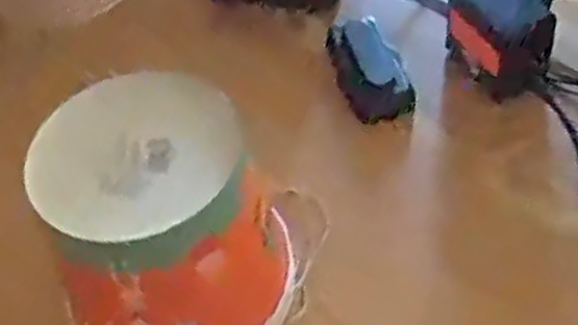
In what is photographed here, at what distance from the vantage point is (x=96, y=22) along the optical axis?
0.843 m

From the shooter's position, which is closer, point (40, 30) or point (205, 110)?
point (205, 110)

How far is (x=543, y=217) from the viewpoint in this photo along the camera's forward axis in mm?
592

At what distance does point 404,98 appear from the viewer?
65.8 centimetres

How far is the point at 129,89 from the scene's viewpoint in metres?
0.483

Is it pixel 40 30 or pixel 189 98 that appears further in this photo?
pixel 40 30

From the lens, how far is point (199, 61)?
0.899m

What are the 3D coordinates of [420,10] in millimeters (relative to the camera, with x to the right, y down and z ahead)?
(118, -137, 736)

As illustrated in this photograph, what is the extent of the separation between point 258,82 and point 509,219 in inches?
14.31

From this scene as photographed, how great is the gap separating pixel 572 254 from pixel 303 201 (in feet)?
0.640

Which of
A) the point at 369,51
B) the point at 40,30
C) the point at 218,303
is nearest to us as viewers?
the point at 218,303

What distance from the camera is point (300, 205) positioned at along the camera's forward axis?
0.576 metres

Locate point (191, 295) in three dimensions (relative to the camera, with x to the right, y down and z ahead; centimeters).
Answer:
(-6.7, 9.0, 53.2)

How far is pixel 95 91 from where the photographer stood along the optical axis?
1.577ft

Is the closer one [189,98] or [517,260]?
[189,98]

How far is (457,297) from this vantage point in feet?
1.844

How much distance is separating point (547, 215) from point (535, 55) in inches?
4.81

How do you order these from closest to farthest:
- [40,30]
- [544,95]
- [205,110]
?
[205,110] → [544,95] → [40,30]

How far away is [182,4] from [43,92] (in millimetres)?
182

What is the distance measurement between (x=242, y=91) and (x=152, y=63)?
4.17 inches

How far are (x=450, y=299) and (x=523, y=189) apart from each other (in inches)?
4.08

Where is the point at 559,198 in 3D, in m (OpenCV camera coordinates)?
(0.196, 0.027, 0.594)

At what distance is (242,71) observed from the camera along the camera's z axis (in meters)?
0.883
